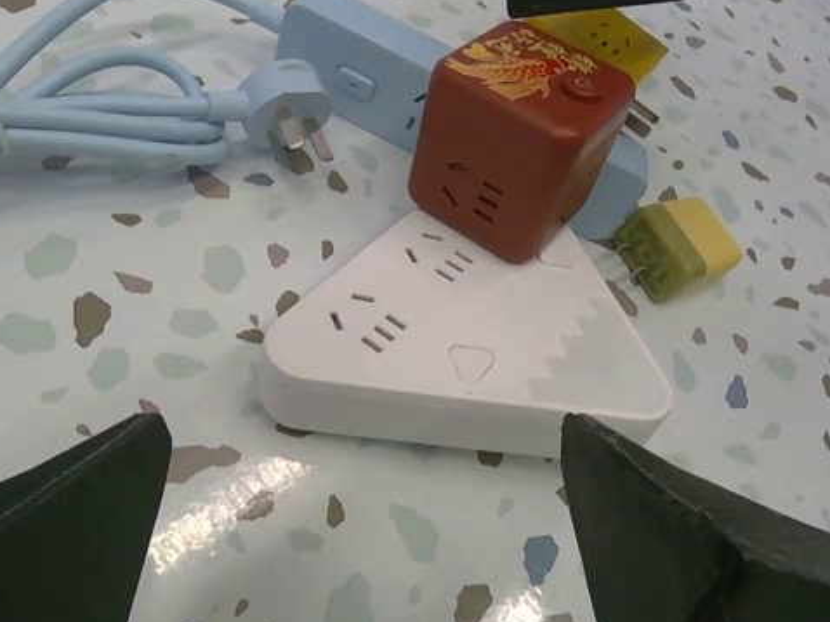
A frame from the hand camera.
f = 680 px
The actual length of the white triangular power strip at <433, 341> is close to 12 cm.
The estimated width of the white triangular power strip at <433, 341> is 7 cm.
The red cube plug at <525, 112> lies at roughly 21 cm from the camera.
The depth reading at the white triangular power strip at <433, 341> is 22 cm.
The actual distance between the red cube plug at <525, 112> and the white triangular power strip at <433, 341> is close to 8 cm.
